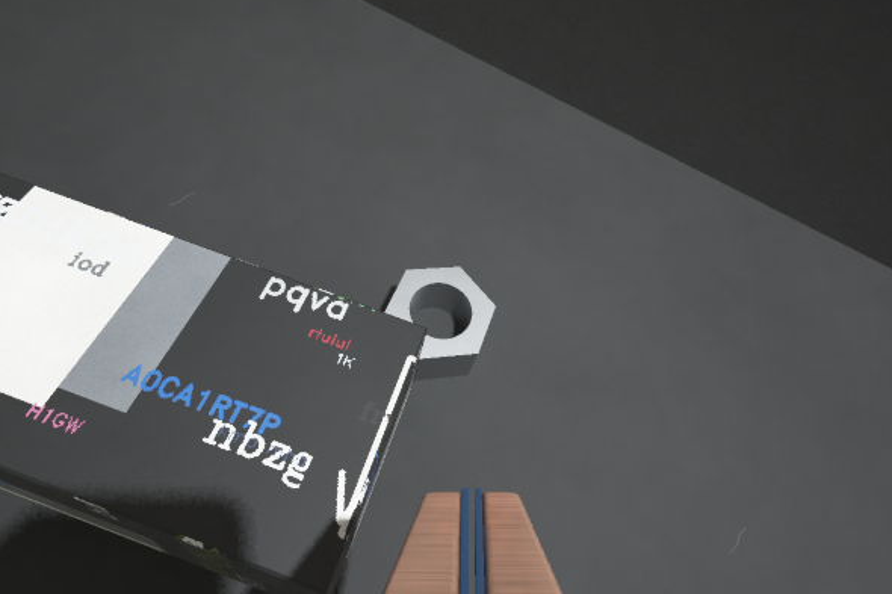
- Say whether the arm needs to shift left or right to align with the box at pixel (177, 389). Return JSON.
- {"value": "left"}
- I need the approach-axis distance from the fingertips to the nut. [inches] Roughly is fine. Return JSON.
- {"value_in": 6}
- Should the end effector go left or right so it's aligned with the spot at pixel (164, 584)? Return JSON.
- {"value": "left"}
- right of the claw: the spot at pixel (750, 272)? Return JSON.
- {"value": true}
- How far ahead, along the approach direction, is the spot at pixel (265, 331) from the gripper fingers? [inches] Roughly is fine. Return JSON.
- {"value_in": 3}
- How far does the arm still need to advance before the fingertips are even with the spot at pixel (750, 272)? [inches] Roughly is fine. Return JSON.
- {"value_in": 8}
